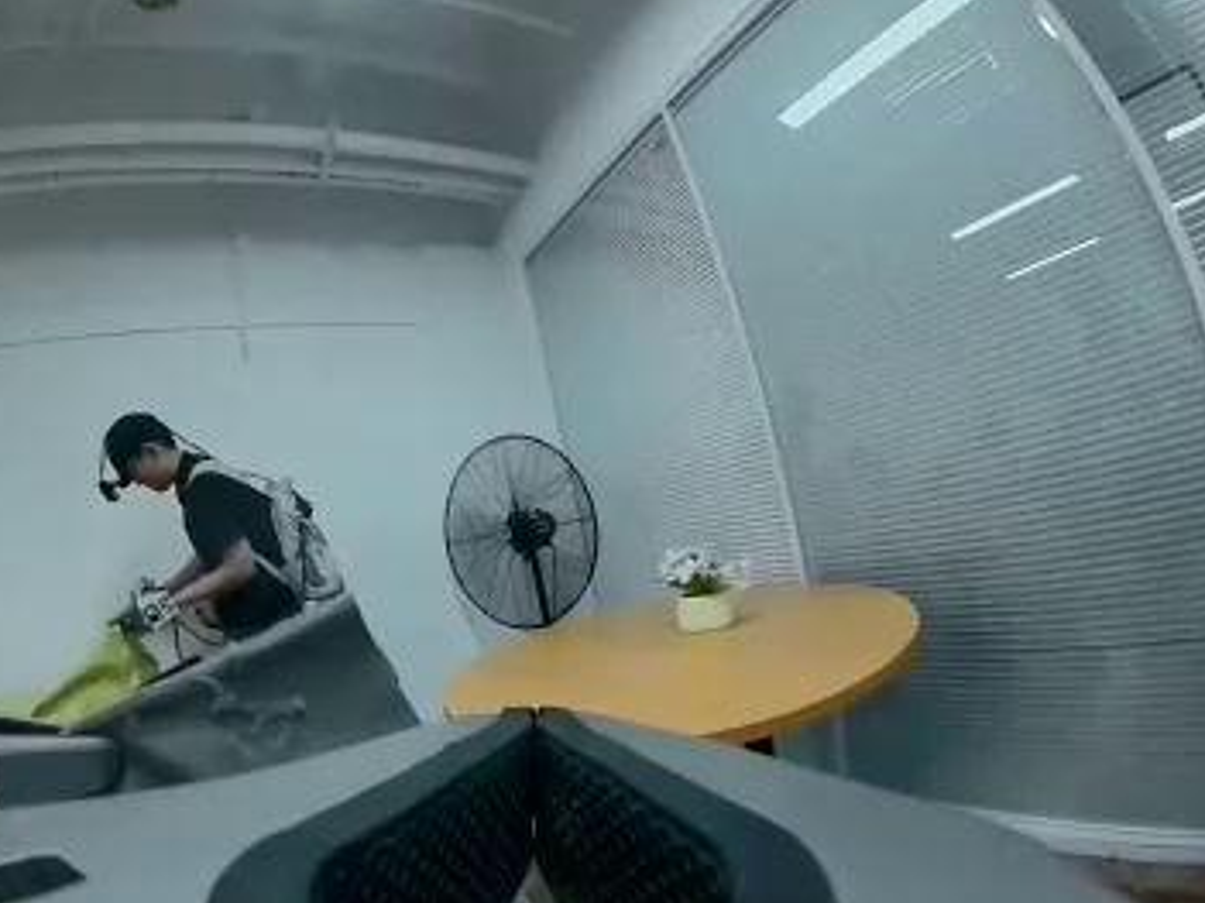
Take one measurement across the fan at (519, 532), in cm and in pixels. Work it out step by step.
Real span: about 60.6 cm
Edge pixels: (448, 532), (595, 532)
Span in pixels = 595 - 448 = 147 px
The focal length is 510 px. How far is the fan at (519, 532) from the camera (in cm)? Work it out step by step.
Distance = focal length * real span / span in pixels = 510 * 60.6 / 147 = 210.2 cm
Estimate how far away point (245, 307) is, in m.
2.070
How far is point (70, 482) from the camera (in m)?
1.613
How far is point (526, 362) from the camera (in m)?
2.501
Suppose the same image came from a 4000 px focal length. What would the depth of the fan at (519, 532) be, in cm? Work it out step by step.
Distance = focal length * real span / span in pixels = 4000 * 60.6 / 147 = 1649.0 cm
